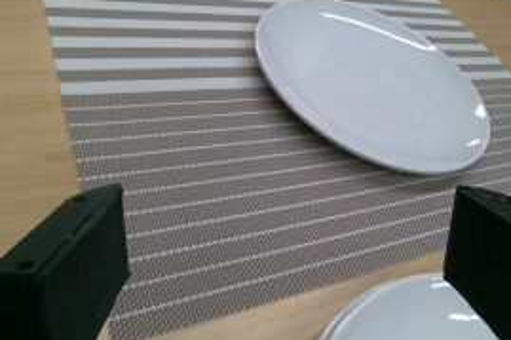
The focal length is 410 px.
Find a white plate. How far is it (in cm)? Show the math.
Pixel: (369, 84)
Edges: (260, 19), (482, 152)
Span in the image = √((482 − 260)² + (152 − 19)²) = 259 px
Physical span ≈ 19.6 cm
Distance from the camera = focal length × physical span / span in the image = 410 × 19.6 / 259 = 31.0 cm
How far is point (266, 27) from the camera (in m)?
0.322
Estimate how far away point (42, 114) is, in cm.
23.2
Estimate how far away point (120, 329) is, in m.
0.177
